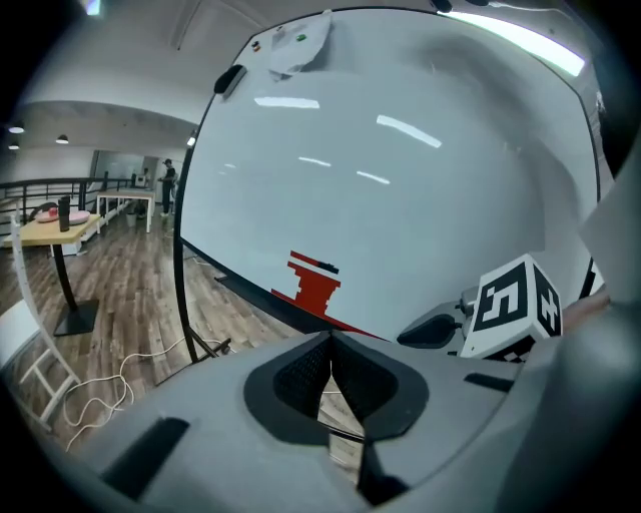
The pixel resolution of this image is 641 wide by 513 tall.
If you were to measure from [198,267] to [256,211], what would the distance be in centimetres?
213.3

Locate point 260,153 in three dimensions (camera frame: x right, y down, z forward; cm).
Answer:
(-13.7, -22.1, 27.3)

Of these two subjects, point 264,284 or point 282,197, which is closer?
point 282,197

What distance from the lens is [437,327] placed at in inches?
7.04

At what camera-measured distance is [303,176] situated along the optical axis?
251mm

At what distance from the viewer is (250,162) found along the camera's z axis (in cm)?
28.5

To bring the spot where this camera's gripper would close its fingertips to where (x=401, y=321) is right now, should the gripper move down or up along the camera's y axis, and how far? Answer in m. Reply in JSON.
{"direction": "down", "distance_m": 0.058}

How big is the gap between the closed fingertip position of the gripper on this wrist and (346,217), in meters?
0.176

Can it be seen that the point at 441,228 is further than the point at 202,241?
No

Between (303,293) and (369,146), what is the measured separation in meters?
0.284

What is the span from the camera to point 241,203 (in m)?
0.309

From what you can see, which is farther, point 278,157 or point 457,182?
point 278,157

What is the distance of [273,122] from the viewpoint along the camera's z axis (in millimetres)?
252

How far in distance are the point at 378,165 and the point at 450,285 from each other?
8.72 inches

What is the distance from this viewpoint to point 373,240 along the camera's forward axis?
0.231m

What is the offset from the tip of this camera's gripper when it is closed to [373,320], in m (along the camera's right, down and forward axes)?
(0.078, 0.059, 0.141)

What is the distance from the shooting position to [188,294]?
4.170 ft

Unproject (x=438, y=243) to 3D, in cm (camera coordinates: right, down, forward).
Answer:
(17.2, -2.0, 19.8)

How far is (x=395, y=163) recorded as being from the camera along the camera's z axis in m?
0.199

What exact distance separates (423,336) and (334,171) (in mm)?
298

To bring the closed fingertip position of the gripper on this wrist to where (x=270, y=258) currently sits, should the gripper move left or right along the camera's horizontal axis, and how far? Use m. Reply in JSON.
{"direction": "left", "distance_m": 0.120}

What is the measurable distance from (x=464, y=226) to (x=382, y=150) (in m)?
0.174

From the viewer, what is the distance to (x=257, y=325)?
122.6 cm

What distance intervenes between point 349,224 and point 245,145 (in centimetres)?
30.9

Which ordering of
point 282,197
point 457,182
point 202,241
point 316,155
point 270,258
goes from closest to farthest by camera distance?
1. point 457,182
2. point 316,155
3. point 282,197
4. point 270,258
5. point 202,241

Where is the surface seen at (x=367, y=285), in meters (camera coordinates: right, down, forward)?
(0.070, 0.047, 0.245)

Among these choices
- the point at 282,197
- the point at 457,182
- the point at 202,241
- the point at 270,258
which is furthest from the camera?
the point at 202,241
